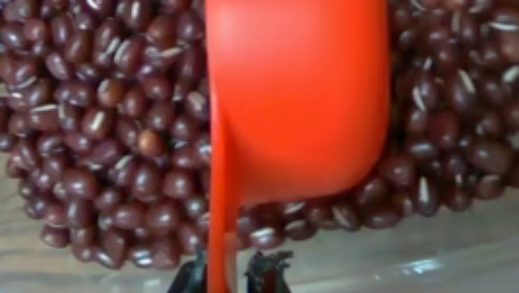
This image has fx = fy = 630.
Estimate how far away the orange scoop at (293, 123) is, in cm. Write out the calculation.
Real size: about 2.8 cm
Edges: (212, 124), (386, 123)
Apparent size = sqrt((386 - 212)^2 + (124 - 123)^2) = 174 px
Distance = focal length * real size / apparent size = 630 * 2.8 / 174 = 10.1 cm
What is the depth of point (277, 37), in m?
0.096
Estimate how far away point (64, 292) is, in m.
0.194
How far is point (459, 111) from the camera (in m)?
0.119
